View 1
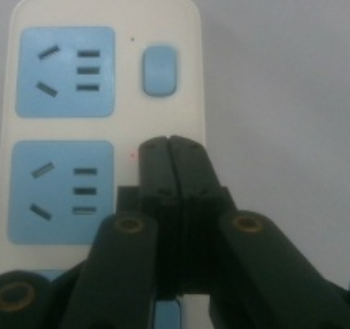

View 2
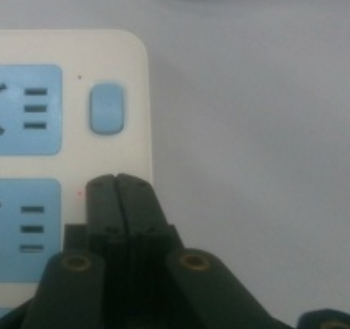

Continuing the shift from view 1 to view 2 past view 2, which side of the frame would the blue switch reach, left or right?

left

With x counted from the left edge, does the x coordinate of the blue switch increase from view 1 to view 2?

no

